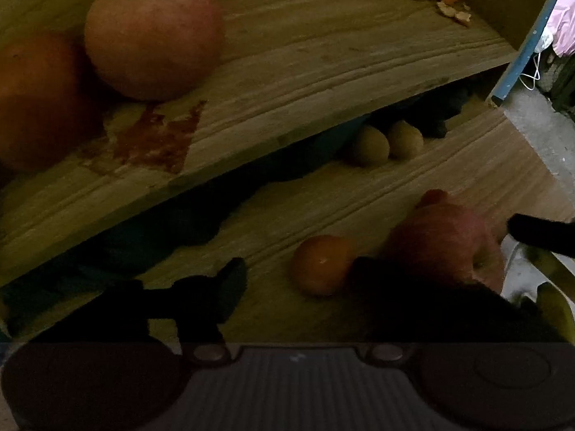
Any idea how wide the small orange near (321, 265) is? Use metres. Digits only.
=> 0.030
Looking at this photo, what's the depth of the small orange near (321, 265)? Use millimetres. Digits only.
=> 147
